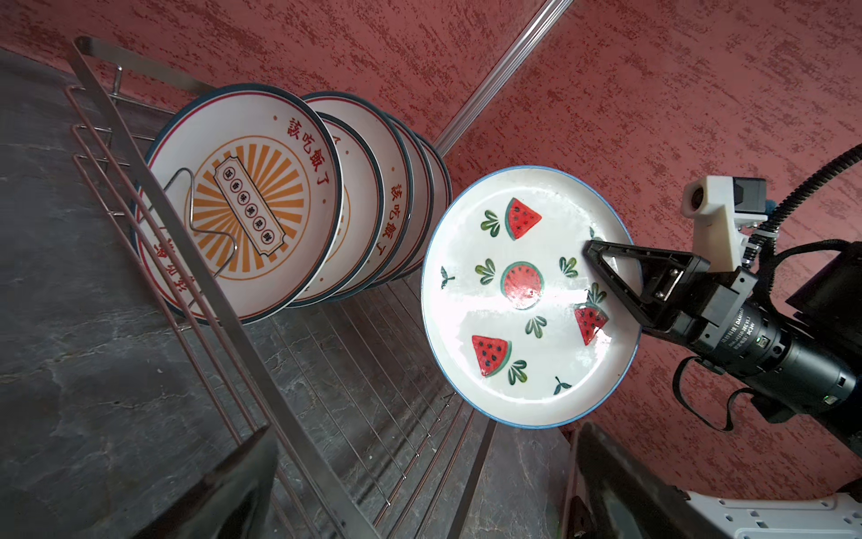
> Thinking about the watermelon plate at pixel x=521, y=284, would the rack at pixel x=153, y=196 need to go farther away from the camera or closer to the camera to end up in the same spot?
farther
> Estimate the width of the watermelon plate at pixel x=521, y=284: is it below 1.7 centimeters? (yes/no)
no
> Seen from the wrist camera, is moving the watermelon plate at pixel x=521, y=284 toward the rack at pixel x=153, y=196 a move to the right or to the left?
left
